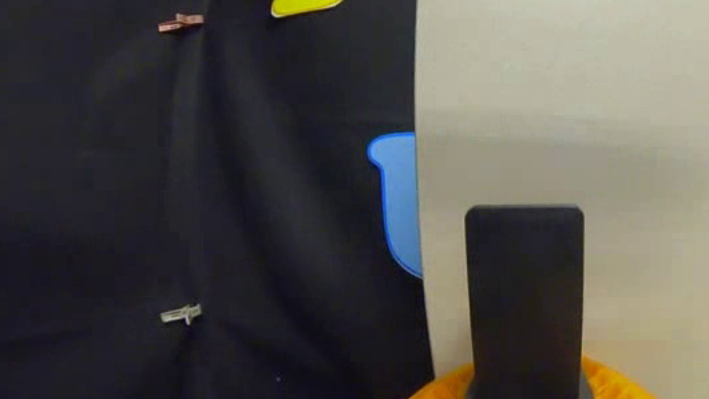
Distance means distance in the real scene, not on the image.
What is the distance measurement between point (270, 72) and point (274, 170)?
8.84 inches

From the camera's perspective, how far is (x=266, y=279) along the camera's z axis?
0.89m

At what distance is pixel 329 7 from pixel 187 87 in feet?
1.22

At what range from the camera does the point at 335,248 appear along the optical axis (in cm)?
82.9

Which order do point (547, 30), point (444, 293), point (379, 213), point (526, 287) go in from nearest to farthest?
point (526, 287)
point (547, 30)
point (444, 293)
point (379, 213)

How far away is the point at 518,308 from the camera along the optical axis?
9.1 centimetres

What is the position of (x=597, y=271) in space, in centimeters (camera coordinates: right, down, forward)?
(7.4, 2.7, 11.8)

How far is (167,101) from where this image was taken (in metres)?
0.91

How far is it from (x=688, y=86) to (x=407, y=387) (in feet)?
2.89

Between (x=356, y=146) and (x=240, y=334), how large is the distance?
0.54 m

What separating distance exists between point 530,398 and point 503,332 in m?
0.02

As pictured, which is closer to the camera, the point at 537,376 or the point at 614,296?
the point at 537,376

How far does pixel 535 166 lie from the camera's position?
0.395 ft

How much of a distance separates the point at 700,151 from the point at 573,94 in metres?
0.05

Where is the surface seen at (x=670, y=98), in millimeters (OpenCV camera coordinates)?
(92, -35, 99)

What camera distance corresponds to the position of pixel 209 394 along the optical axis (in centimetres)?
96.5

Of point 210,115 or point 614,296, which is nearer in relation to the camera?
point 614,296

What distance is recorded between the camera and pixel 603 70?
0.11 metres

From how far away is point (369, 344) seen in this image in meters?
0.84

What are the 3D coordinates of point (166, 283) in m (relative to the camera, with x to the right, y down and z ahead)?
(-0.468, 0.220, 0.948)

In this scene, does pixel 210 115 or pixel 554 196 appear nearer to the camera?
pixel 554 196

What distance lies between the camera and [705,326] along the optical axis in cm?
10.5

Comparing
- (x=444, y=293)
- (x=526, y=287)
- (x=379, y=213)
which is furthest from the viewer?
(x=379, y=213)
